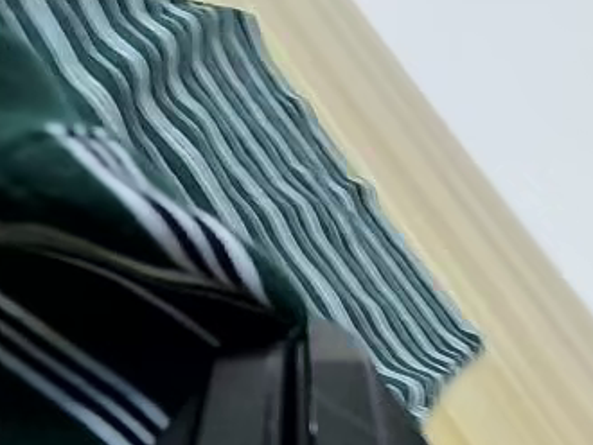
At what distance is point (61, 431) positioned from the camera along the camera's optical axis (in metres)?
0.085

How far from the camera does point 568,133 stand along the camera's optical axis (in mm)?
622

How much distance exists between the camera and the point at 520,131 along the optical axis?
637 millimetres

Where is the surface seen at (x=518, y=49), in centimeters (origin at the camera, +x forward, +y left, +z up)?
(63.6, -23.2, 18.0)

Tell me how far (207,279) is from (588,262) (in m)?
0.620

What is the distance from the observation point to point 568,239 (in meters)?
0.619

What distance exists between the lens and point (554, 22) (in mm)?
625

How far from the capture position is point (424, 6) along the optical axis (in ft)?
2.164

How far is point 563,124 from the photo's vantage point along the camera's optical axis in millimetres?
623

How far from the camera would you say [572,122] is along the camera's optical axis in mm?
621

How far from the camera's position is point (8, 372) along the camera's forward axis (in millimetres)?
87

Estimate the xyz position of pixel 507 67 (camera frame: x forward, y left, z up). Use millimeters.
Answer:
(639, -223, 163)

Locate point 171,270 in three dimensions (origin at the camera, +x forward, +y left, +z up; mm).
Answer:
(84, 20, -7)
